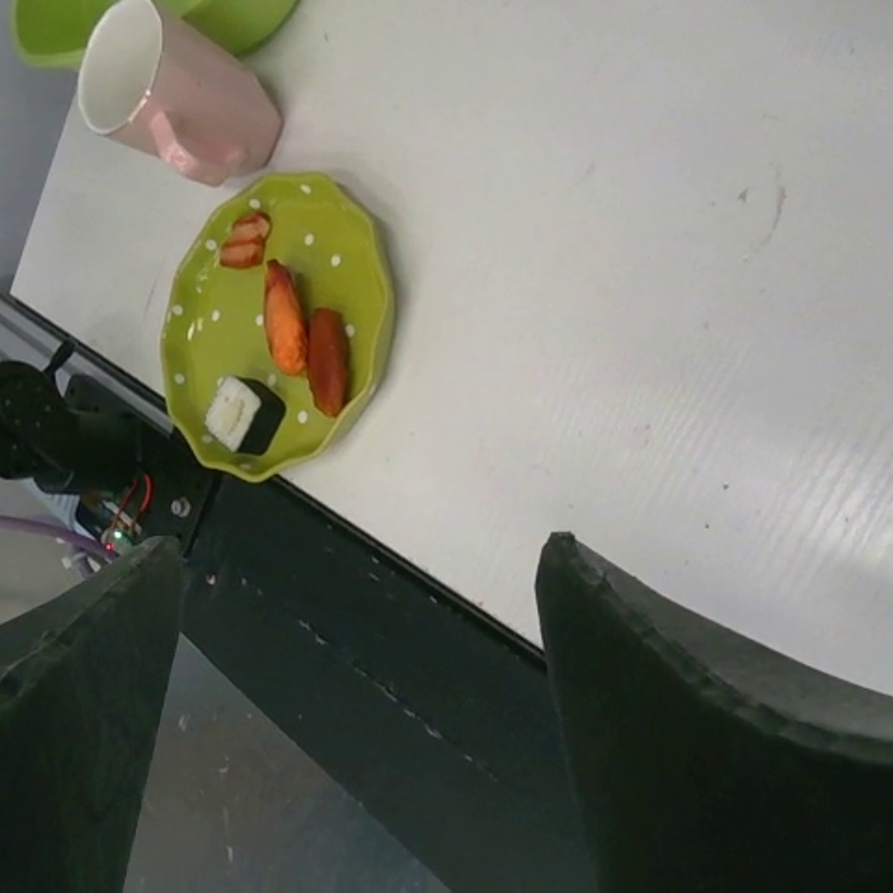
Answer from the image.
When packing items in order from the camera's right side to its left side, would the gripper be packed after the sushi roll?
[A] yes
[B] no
B

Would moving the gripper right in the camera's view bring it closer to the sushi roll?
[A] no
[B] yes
A

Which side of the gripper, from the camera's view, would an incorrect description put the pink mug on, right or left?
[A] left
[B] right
B

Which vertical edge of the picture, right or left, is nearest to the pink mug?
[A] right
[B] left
B

